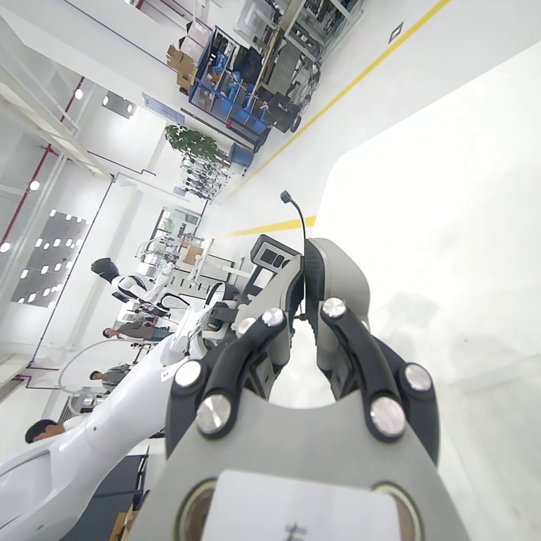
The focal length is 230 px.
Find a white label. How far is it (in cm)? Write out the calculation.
Pixel: (252, 506)
Endpoints: (211, 505), (395, 505)
Apparent size = 395 - 211 = 184 px
True size ~ 3.6 cm
Depth = focal length * true size / apparent size = 230 * 3.6 / 184 = 4.5 cm
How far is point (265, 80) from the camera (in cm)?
354.4
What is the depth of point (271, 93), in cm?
359.8
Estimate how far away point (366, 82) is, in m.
2.072
